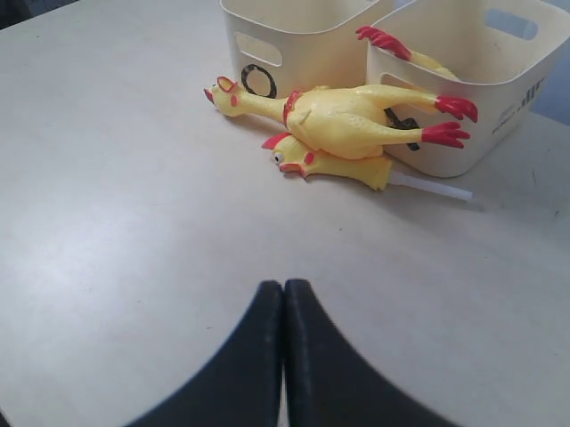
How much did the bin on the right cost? I can't tell its price.
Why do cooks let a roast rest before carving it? Resting helps the meat hold on to its juices when it is sliced.
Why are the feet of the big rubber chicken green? They aren't green; the big rubber chicken's feet are red.
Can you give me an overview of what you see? Yellow rubber chickens with red details are lying on a pale, smooth surface next to two off-white bins. Red chicken feet also stick up out of the bin on the right. The dark tips of a gripper reach in from the bottom, and the surface in front of them is clear.
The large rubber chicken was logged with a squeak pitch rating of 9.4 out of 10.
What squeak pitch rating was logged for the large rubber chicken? Its logged squeak pitch rating is 9.4 out of 10.
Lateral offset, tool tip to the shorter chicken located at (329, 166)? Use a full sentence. The lateral offset of the shorter chicken located at (329, 166) from the gripper fingertips is 6.2 centimetres right.
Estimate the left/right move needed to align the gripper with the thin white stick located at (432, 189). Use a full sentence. The lateral move that lines the hand up with the thin white stick located at (432, 189) is 18.1 centimetres right.
